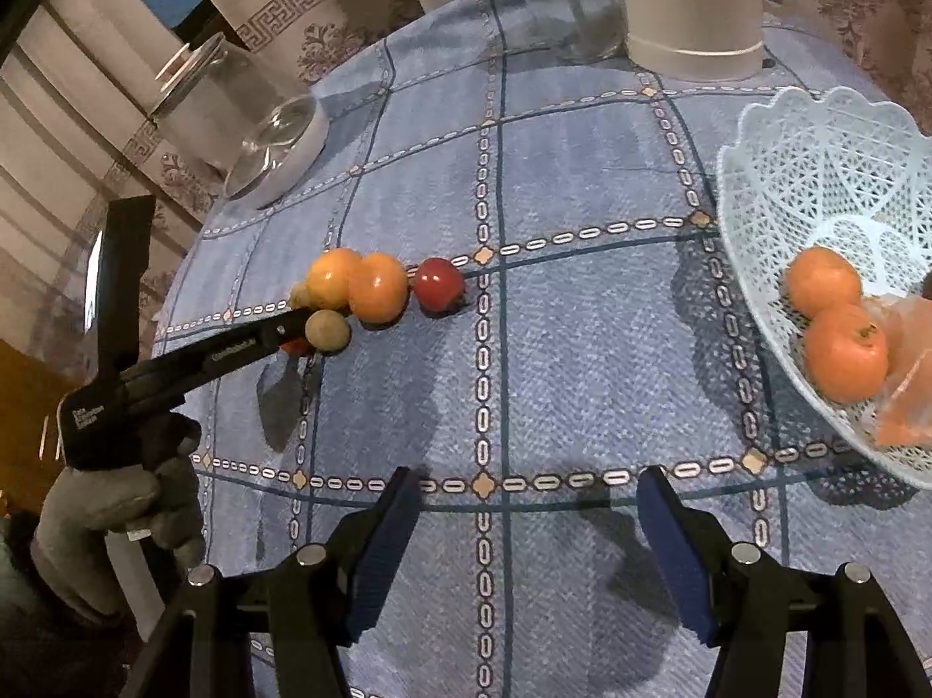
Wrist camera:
If the small red tomato at (438, 282) were in the middle of the frame, which direction, left or right, would the camera turn to put the orange fruit at (821, 279) there instead?
right
Is the sign of range_to(the small red tomato at (438, 282)) minus range_to(the orange fruit at (821, 279)) negative or positive?
positive
In the camera's view, should the gripper head right or left to get from the orange fruit at (821, 279) to the small red tomato at (438, 282)?
left
With a depth crop keeping only points farther than some threshold, which of the small red tomato at (438, 282) or the orange fruit at (821, 279) could be kept while the other is removed?
the small red tomato
